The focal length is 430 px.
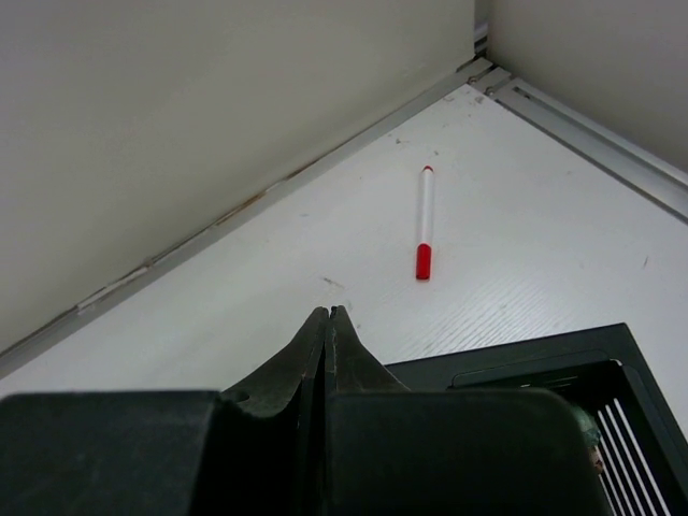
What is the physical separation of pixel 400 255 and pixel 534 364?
8.15 inches

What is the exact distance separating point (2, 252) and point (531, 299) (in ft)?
1.486

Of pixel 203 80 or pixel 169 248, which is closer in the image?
pixel 203 80

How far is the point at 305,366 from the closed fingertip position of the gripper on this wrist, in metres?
0.057

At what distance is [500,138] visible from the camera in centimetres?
43.0

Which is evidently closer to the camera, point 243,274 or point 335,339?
point 335,339

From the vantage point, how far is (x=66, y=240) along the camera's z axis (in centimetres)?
39.5

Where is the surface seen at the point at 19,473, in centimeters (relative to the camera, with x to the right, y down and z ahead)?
(-2.3, 1.5, 3.0)

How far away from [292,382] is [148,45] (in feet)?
1.111

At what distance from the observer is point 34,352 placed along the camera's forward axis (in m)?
0.421

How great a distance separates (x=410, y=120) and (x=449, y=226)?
0.152m

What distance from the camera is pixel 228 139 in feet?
1.370

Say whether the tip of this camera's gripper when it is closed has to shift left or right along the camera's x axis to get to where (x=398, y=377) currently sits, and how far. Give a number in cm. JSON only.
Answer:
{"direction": "right", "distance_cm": 2.9}

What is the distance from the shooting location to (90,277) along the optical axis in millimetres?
436

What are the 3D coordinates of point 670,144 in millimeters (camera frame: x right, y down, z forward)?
(301, -108, 390)

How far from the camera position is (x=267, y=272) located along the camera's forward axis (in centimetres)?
40.6

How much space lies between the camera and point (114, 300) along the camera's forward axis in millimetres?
435

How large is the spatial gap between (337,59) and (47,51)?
244mm

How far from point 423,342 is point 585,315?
0.411ft

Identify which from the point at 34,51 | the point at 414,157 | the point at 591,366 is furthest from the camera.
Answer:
the point at 414,157

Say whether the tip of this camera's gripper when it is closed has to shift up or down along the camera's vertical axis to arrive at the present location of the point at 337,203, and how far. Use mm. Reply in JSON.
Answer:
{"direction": "up", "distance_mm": 77}

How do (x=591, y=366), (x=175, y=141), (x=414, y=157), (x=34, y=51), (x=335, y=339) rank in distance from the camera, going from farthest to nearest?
(x=414, y=157)
(x=175, y=141)
(x=34, y=51)
(x=591, y=366)
(x=335, y=339)

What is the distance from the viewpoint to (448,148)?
43.9 centimetres

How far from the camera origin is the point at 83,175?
363 mm

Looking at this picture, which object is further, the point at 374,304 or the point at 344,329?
the point at 374,304

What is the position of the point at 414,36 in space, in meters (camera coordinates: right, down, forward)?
(0.074, -0.243, 0.455)

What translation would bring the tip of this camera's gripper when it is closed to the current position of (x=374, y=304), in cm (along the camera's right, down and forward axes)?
(3.0, 1.8, 21.6)
